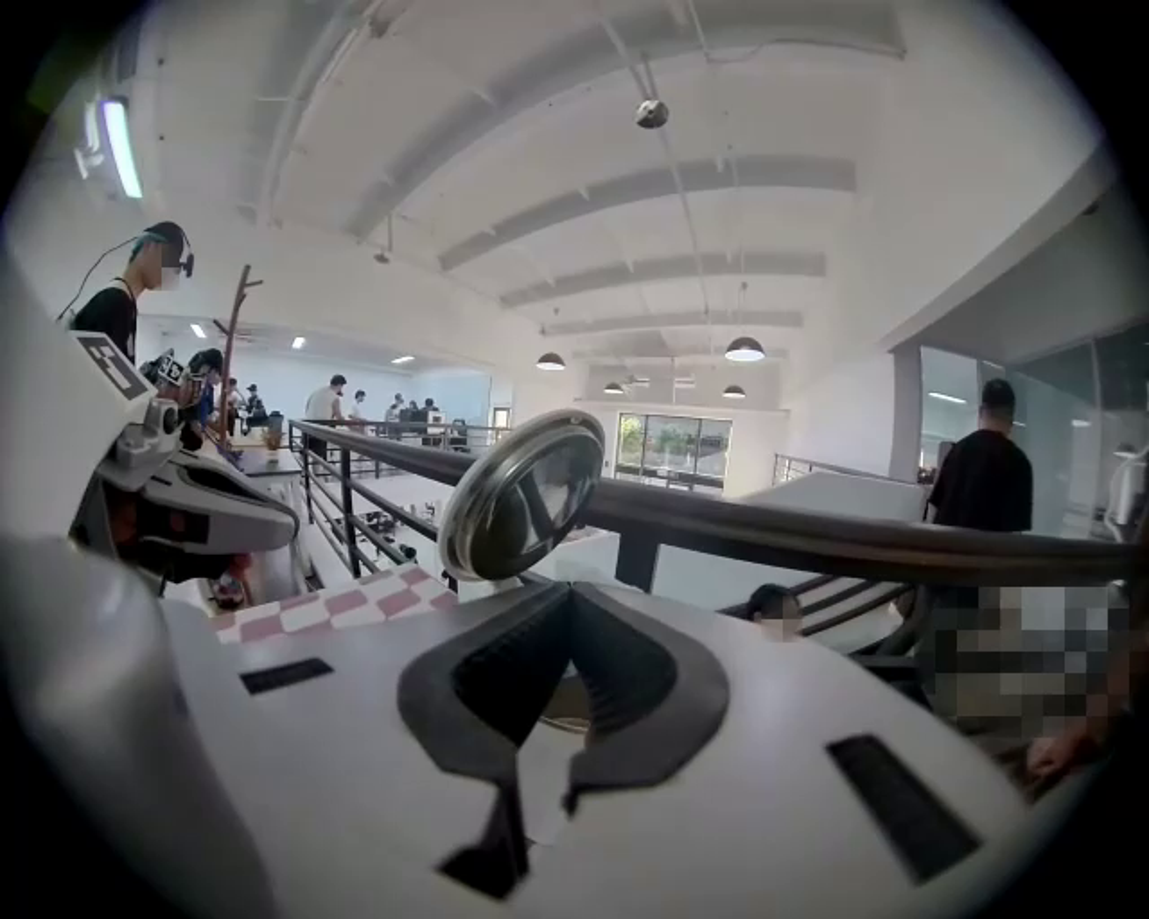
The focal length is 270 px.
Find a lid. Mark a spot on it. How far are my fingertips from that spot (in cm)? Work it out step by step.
Where the fingertips would meet: pixel (558, 580), depth ≈ 10.7 cm
Lid: pixel (521, 492), depth ≈ 13.9 cm
Ahead = object depth - fingertip depth = 13.9 - 10.7 = 3.2 cm
Right of the fingertips ≈ -2.1 cm
Down from the fingertips ≈ -3.3 cm
Distance = √(ahead² + right² + down²) = √(3.2² + (-2.1)² + (-3.3)²) = 5.1 cm
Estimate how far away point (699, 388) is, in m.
5.621
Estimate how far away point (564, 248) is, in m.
3.384
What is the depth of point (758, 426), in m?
5.019
